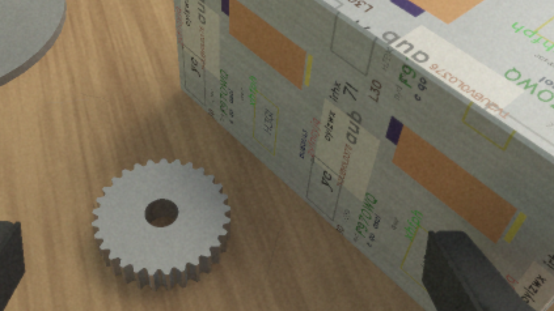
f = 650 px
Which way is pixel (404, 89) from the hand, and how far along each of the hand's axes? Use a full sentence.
Measured from the fingertips in the gripper frame, pixel (404, 89) lies 3.9 cm to the right, 3.4 cm up and 1.0 cm forward.
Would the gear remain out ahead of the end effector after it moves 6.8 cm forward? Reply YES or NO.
NO
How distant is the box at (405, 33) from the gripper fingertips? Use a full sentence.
The Euclidean distance from the gripper fingertips to the box is 6.2 cm.
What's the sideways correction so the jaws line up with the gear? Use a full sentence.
To be in line with the gear, the fingertips should slide 1.5 cm to the left.
